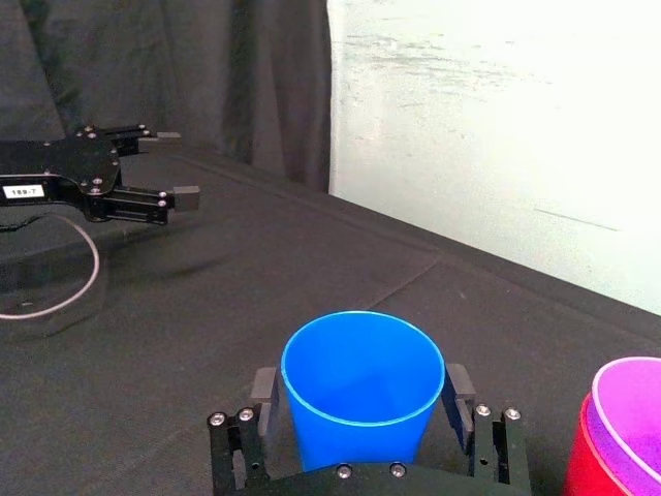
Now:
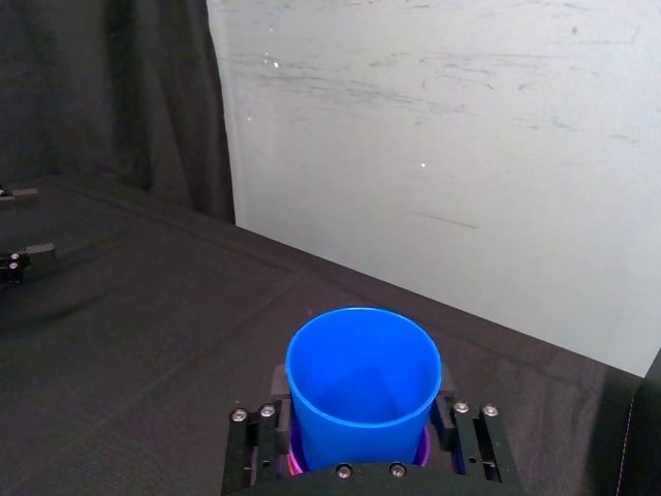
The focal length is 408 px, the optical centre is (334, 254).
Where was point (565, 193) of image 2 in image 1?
out of view
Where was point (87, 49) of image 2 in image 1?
[209, 23]
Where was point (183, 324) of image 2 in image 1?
[319, 294]
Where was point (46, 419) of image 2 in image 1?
[189, 375]
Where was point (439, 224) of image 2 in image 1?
[568, 224]
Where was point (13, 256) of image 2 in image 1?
[162, 194]
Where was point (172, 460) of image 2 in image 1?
hidden
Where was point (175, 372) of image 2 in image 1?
hidden
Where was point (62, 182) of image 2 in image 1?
[172, 154]
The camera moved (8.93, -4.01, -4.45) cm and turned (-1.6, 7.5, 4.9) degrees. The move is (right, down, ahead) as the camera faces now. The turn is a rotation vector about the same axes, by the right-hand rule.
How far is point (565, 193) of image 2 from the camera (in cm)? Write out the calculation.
Match in image 1: out of view, so can't triangulate
Depth ≈ 57.5 cm
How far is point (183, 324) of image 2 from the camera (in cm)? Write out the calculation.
Match in image 1: (319, 294)
Lens distortion: small
Without the rotation = (319, 294) rotated by (1.6, -7.5, -4.9) degrees = (268, 286)
Parallax in x = 268 − 183 = 85 px
Pixels from centre = 268 − 334 = -66 px
Depth = (focal length × move right − pixels from centre × move ahead) ÷ parallax = (408 × 8.93 − (-66) × (-4.45)) ÷ 85 = (3643.44 − 293.7) ÷ 85 = 3349.74 ÷ 85 = 39.4 cm
